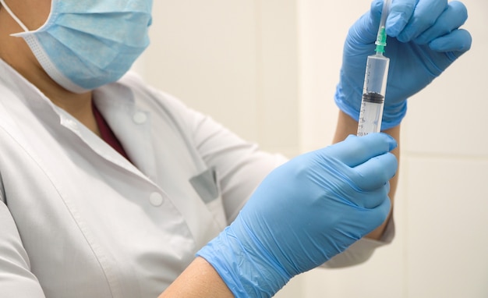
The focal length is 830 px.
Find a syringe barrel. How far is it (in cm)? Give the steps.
Location: (373, 94)
Edges: (367, 133), (380, 54)
Size in the image = sqrt((380 - 367)**2 + (133 - 54)**2) = 80 px
Actual size ~ 5.7 cm
Depth = focal length * actual size / size in the image = 830 * 5.7 / 80 = 59.1 cm
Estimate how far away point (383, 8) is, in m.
0.58
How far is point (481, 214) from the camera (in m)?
0.67
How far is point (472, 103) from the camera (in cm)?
67.6
